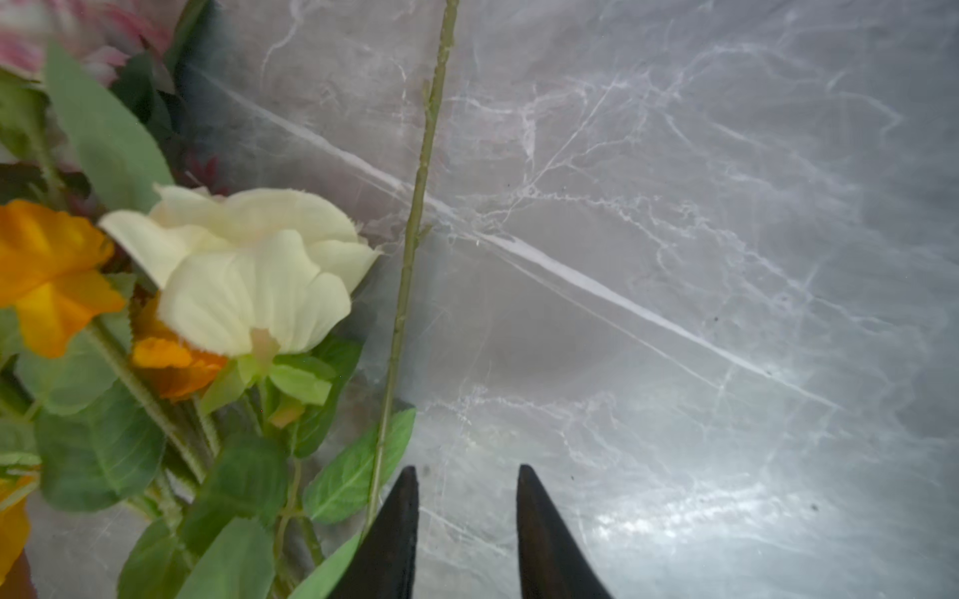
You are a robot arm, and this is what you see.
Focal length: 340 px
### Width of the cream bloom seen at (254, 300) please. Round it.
4 centimeters

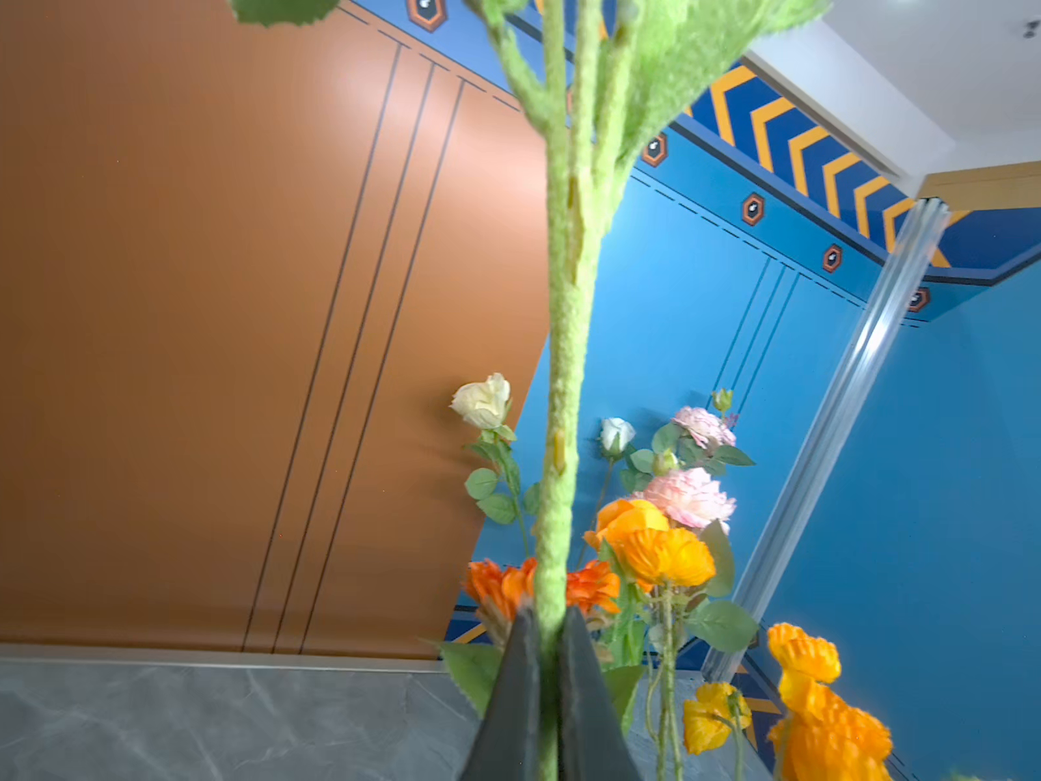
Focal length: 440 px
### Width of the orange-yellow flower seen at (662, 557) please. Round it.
4 centimeters

